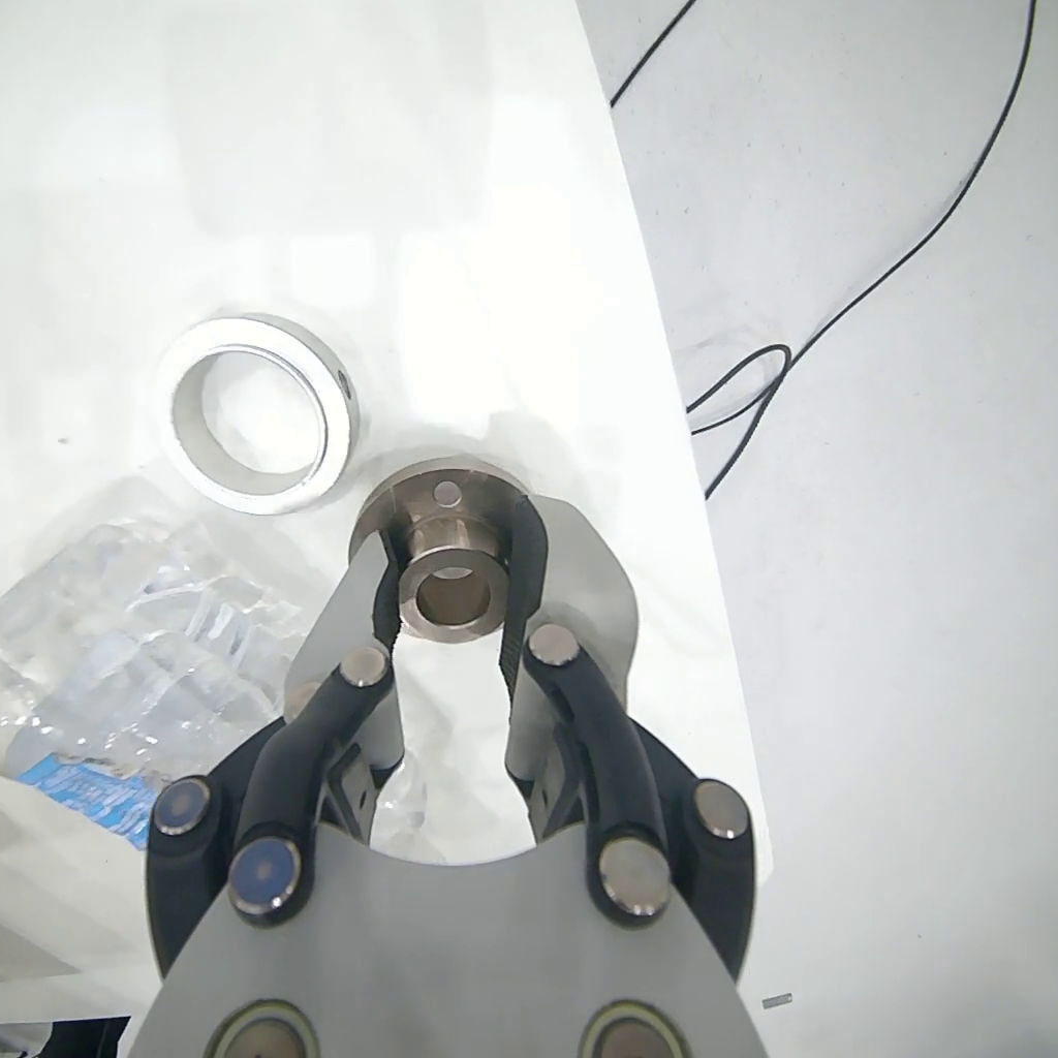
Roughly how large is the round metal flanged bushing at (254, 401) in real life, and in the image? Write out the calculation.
Real span: about 5.1 cm
Endpoints: (244, 316), (269, 513)
Span in the image = sqrt((269 - 244)^2 + (513 - 316)^2) = 199 px
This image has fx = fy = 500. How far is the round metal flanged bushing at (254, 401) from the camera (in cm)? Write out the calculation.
Depth = focal length * real span / span in the image = 500 * 5.1 / 199 = 12.8 cm
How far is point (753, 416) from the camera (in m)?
0.698
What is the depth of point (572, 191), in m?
0.110
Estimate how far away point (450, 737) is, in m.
0.195
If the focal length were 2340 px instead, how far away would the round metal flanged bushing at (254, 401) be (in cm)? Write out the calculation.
Depth = focal length * real span / span in the image = 2340 * 5.1 / 199 = 60.0 cm
